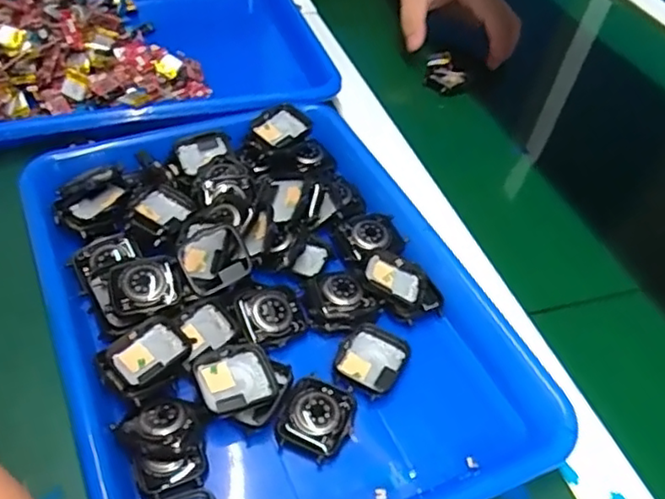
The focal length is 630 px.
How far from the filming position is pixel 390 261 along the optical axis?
416 mm

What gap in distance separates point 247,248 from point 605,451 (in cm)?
24.4

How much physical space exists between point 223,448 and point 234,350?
2.11 inches

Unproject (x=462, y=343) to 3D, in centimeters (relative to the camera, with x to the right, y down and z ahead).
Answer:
(7.9, 5.8, 39.0)

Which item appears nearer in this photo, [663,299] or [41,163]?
[41,163]

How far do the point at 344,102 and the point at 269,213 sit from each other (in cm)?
27.3

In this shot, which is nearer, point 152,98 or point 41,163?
point 41,163

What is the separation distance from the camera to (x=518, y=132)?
94.2 cm

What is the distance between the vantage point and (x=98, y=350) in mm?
355

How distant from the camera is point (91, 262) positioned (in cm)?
39.0

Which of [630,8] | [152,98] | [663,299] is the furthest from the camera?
[663,299]

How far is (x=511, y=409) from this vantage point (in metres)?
0.355

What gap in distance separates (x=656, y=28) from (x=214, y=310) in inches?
26.98

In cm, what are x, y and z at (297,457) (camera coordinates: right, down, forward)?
(-1.9, 11.1, 33.5)

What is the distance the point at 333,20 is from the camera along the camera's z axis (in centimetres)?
68.6

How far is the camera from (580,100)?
897 mm

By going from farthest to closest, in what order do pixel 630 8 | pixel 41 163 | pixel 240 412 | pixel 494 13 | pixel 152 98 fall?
pixel 630 8 > pixel 494 13 > pixel 152 98 > pixel 41 163 > pixel 240 412

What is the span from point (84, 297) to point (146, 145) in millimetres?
135

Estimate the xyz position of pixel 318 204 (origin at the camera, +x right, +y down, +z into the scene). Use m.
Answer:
(-0.010, -0.032, 0.442)

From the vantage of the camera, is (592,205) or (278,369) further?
(592,205)

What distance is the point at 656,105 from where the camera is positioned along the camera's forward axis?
0.840m

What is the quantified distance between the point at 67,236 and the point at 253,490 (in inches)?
8.16

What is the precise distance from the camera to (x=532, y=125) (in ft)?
3.094
